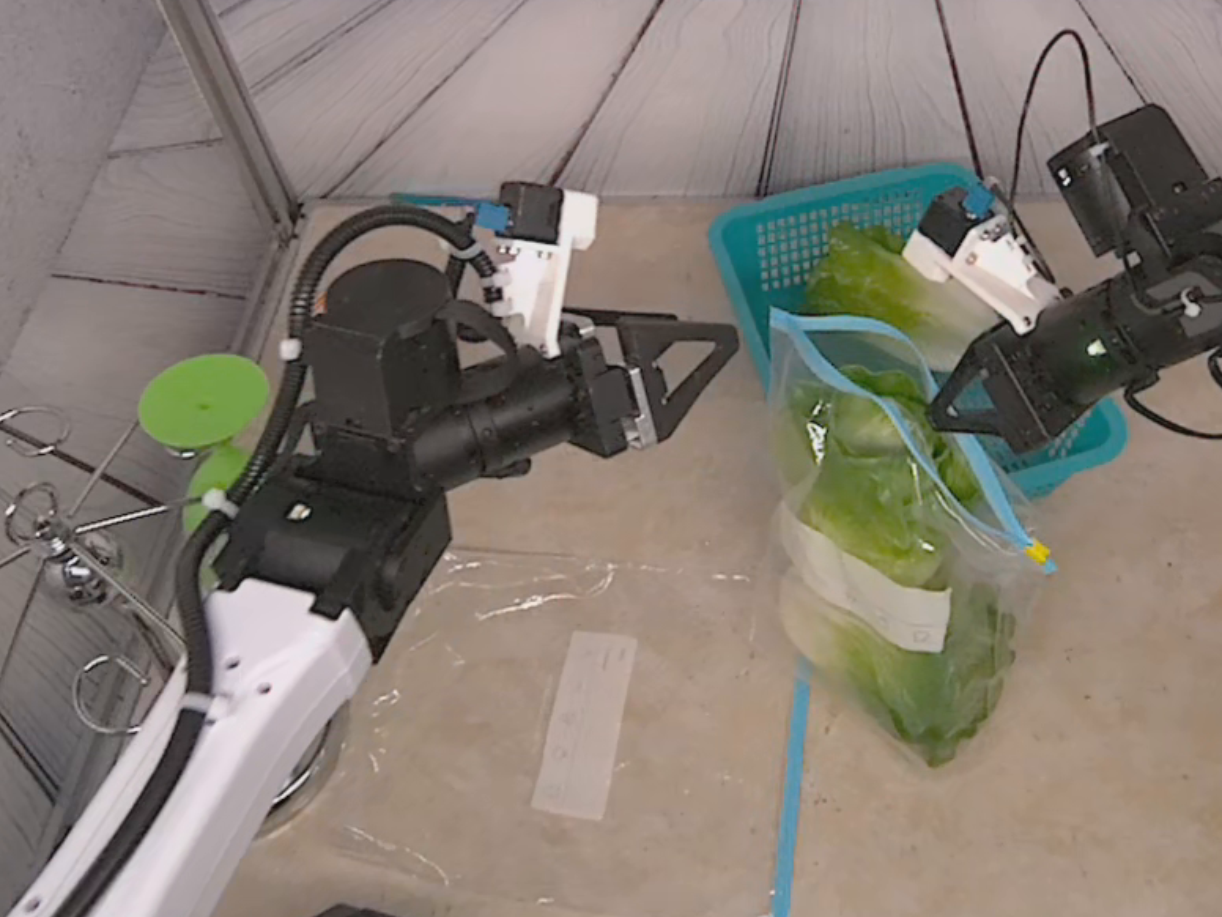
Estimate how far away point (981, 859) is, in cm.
82.7
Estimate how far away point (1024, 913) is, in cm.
80.5
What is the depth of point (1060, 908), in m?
0.807
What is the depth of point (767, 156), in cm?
123.7
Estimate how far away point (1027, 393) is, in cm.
63.9
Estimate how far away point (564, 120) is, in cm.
119.7
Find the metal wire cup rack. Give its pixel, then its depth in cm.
(63, 531), 64.8 cm
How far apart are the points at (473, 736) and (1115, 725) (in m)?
0.477
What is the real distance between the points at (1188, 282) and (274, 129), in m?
0.979
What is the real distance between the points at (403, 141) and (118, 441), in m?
0.565
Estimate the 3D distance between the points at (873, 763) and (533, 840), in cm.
24.7
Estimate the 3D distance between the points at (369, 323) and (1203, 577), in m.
0.712
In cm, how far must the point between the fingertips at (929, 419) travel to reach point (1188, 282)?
23.5
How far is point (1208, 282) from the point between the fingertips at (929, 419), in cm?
24.6
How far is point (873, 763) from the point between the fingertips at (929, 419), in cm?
29.8
